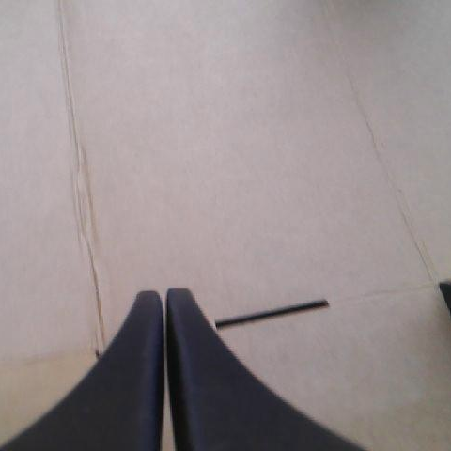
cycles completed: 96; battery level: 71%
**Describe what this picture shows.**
Dark gripper fingers reach in from the bottom edge over a flat, pale brownish surface with long creases and a short dark slot in it.

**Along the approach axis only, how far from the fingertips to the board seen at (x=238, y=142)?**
Approximately 206 mm

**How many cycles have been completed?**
96 cycles have been completed.

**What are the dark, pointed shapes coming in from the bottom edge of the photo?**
They are the fingers of the gripper.

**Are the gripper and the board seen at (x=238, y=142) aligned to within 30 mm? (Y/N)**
N

